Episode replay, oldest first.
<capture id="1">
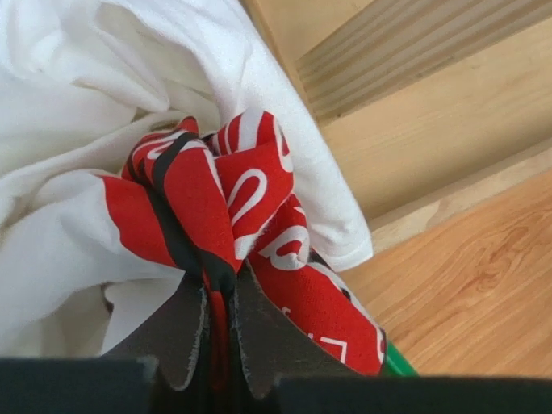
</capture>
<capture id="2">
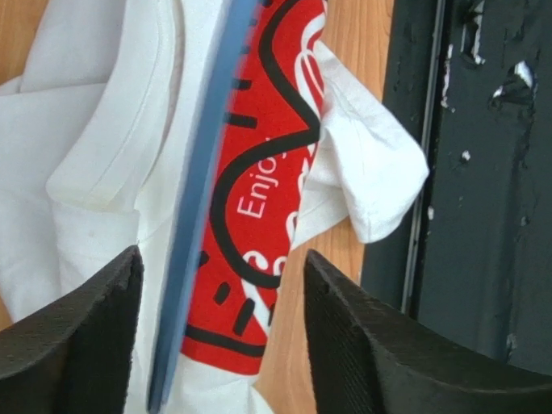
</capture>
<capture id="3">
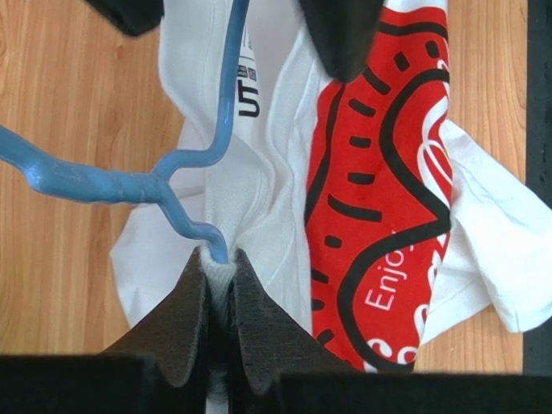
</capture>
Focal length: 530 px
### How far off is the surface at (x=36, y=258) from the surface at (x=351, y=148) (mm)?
Around 227 millimetres

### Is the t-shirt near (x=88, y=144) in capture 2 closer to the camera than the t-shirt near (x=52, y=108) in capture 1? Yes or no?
No

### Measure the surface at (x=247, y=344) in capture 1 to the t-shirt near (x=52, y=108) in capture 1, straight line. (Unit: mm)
Around 123 millimetres

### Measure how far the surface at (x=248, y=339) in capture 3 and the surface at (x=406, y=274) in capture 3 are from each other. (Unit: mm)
Around 208 millimetres

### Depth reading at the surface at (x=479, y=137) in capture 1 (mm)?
Around 477 millimetres

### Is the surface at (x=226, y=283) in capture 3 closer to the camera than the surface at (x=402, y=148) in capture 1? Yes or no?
Yes

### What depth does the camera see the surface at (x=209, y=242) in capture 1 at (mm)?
Around 115 millimetres

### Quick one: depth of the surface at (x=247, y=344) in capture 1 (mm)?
Around 84 millimetres

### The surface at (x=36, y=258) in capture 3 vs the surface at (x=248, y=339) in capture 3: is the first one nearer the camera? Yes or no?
No

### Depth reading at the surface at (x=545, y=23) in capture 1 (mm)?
Around 536 millimetres

